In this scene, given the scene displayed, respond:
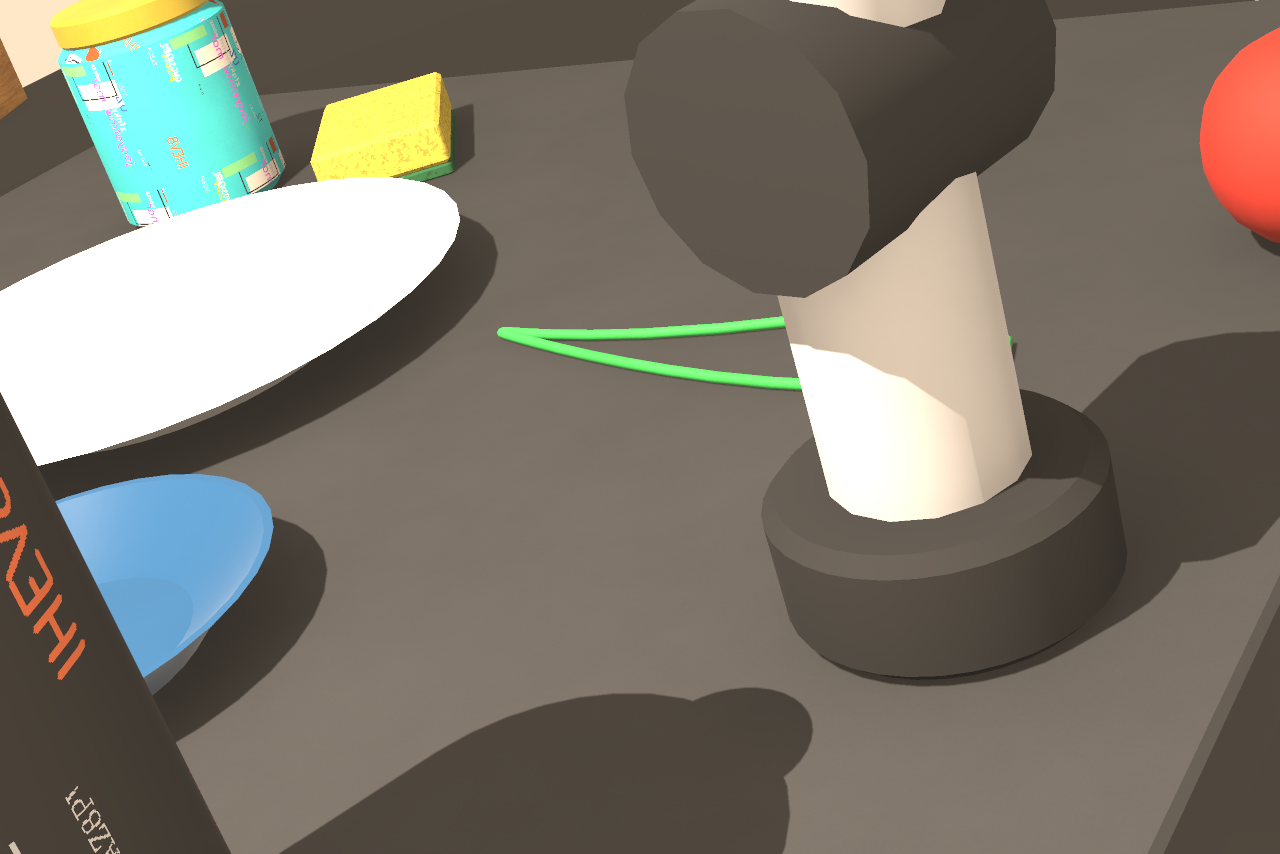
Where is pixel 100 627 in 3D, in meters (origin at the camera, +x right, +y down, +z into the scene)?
(-0.094, 0.035, 0.301)

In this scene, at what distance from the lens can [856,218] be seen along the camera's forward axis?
338mm

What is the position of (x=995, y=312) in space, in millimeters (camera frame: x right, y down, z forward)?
(79, -25, 383)

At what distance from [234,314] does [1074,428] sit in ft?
1.437

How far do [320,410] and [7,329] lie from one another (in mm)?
226

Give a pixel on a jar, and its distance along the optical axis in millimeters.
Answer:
(167, 103), 863 millimeters

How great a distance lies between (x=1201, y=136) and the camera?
1.734ft

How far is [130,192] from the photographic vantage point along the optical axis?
89.1cm

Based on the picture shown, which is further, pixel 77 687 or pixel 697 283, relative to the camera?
pixel 697 283

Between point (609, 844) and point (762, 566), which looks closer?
point (609, 844)

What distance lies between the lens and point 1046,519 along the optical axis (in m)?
0.381

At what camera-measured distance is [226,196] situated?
88.9cm

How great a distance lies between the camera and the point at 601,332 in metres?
0.618

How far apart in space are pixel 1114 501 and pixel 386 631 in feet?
0.668

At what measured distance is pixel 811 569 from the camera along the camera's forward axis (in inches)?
15.53

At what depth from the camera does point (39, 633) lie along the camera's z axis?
28.1cm

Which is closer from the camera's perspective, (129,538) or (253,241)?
(129,538)

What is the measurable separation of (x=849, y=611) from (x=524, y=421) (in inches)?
8.27
